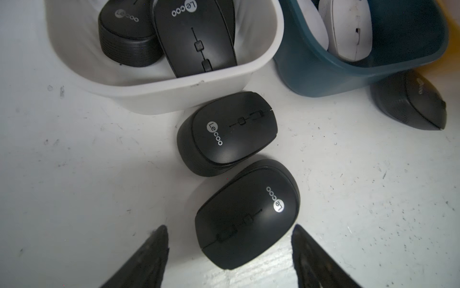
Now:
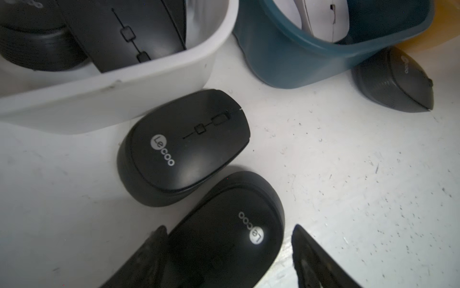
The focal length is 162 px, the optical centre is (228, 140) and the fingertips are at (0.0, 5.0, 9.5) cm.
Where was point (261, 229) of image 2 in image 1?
[283, 202]
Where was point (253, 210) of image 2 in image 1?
[277, 187]
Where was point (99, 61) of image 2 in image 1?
[175, 64]
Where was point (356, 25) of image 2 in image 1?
[378, 47]
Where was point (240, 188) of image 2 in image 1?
[269, 170]
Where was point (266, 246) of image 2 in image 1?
[285, 215]
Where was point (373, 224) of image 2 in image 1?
[376, 220]
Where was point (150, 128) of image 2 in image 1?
[206, 116]
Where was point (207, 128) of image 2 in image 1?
[246, 121]
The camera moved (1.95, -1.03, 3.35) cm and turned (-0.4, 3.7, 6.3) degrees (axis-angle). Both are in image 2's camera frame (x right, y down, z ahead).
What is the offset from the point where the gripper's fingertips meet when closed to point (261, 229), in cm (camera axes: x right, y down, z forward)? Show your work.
Match in image 1: (283, 202)
Lens distortion: small
Corrected for the turn = (283, 202) rotated by (0.4, -3.7, -6.3) degrees = (278, 194)
Parallax in y = 194 − 229 = -35 px
Pixels from centre = 194 − 140 = 54 px
Depth = (focal length × move down − pixels from centre × move ahead) / parallax = (162 × (-1.03) − 54 × 3.35) / (-35) = (-166.86 − 180.9) / (-35) = -347.76 / (-35) = 9.9 cm
Right of the camera ≈ 2.0 cm
Down from the camera ≈ 5.1 cm
From the fingertips = (right, down, depth) − fingertips = (2.0, 5.1, 9.9) − (0.0, 5.0, 9.5) = (2.0, 0.1, 0.4) cm
Would the fingertips close on that exact spot? maybe
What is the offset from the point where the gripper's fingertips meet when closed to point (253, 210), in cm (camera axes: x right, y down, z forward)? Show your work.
Match in image 1: (277, 187)
Lens distortion: small
Corrected for the turn = (277, 187) rotated by (0.4, -3.7, -6.3) degrees = (270, 180)
Parallax in y = 180 − 210 = -30 px
Pixels from centre = 180 − 140 = 40 px
Depth = (focal length × move down − pixels from centre × move ahead) / parallax = (162 × (-1.03) − 40 × 3.35) / (-30) = (-166.86 − 134) / (-30) = -300.86 / (-30) = 10.0 cm
Right of the camera ≈ 1.5 cm
Down from the camera ≈ 4.0 cm
From the fingertips = (right, down, depth) − fingertips = (1.5, 4.0, 10.0) − (0.0, 5.0, 9.5) = (1.5, -1.0, 0.5) cm
Would the fingertips close on that exact spot? maybe
